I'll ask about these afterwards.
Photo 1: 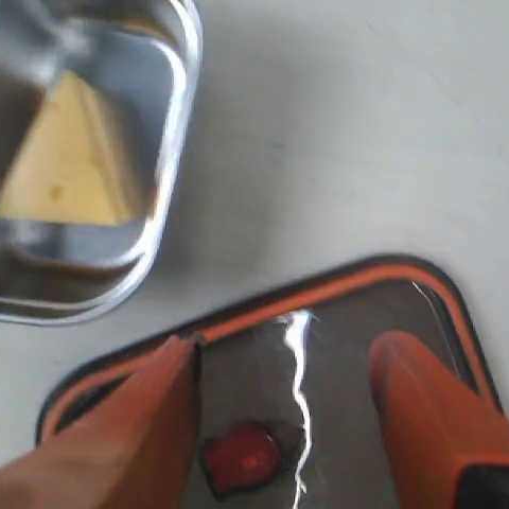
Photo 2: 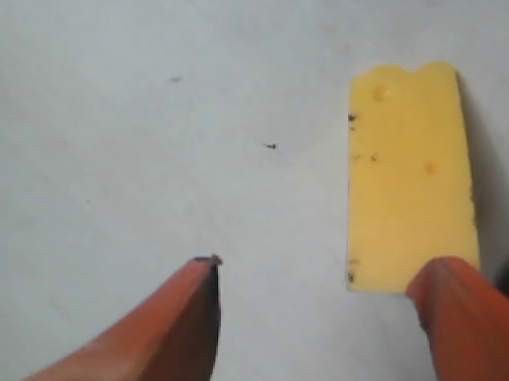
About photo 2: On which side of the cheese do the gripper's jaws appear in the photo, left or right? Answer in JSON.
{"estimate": "left"}
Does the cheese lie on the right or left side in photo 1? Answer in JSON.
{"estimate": "left"}
